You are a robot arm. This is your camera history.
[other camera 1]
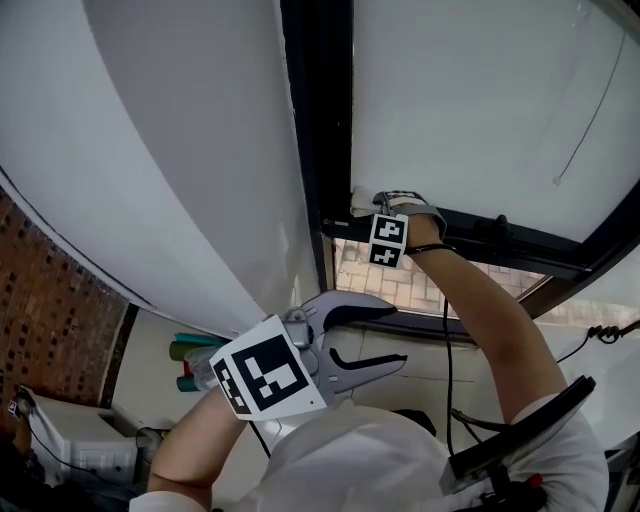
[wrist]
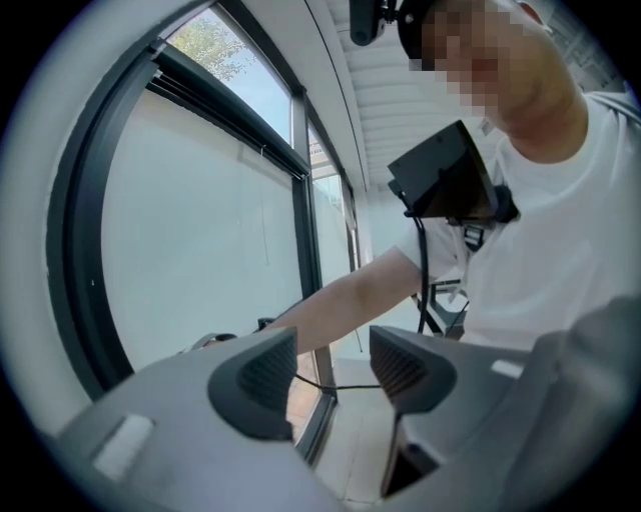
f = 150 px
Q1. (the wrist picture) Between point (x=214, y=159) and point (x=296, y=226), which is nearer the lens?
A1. point (x=214, y=159)

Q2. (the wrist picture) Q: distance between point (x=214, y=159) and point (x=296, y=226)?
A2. 18.5in

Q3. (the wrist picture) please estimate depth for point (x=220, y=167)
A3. 15.1in

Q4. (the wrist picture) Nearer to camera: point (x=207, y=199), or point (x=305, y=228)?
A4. point (x=207, y=199)

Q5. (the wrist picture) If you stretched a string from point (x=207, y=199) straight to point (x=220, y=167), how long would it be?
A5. 4.9in

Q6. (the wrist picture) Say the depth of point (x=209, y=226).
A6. 14.0in

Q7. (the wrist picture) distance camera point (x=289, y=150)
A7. 23.0in

